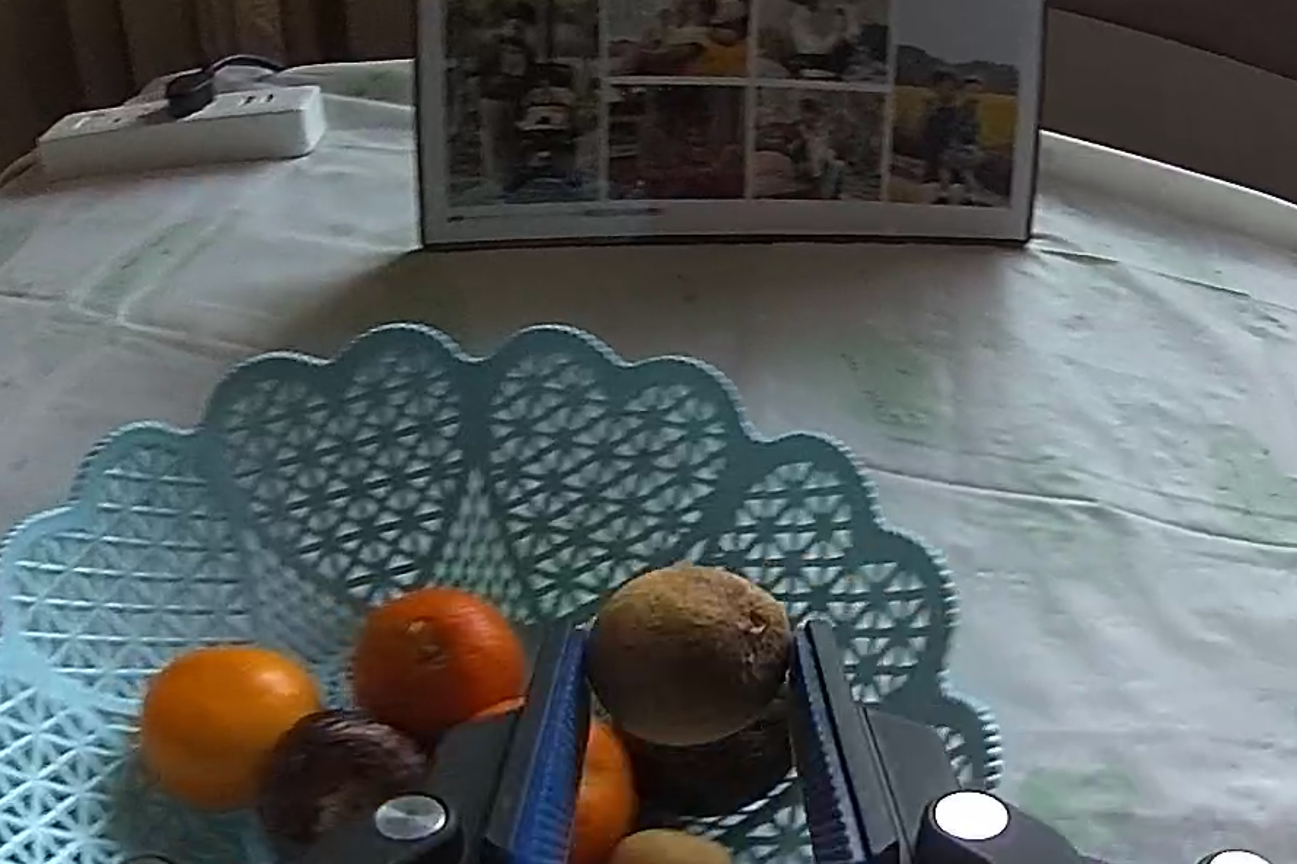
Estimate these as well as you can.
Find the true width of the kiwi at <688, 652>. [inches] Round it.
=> 1 in
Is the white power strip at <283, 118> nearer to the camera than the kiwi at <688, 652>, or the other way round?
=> the kiwi
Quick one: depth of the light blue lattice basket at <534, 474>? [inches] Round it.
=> 10 in
